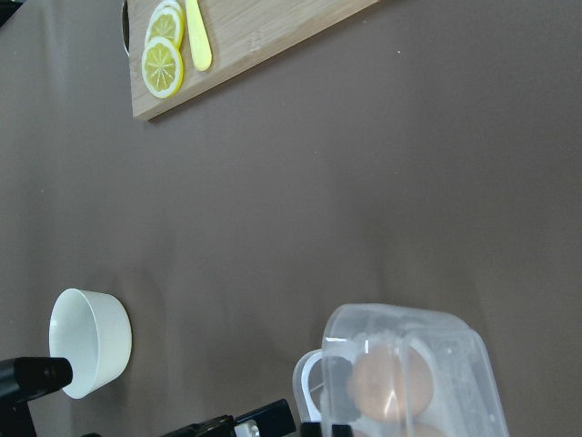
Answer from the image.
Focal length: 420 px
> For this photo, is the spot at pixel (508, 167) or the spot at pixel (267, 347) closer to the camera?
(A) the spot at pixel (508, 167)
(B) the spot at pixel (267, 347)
(A)
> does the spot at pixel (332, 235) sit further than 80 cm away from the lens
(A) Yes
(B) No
(B)
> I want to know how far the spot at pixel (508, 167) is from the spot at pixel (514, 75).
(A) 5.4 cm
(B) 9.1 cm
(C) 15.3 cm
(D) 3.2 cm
(A)
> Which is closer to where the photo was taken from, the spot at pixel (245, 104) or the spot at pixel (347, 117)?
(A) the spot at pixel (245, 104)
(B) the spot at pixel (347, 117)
(B)
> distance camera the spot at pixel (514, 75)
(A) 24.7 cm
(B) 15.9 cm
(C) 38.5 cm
(A)
